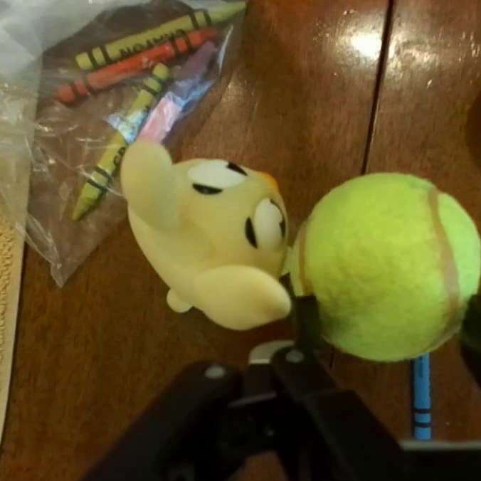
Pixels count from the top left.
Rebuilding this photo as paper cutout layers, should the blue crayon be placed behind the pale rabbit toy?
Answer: Yes
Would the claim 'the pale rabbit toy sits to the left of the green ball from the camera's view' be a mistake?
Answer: No
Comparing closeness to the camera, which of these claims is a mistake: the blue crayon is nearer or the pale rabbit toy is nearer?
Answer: The blue crayon is nearer
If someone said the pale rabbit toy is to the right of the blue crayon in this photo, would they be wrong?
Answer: Yes
